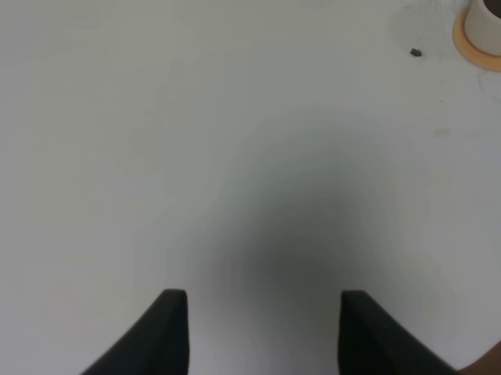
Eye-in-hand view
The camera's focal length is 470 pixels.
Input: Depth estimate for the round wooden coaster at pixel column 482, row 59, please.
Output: 34.9 cm
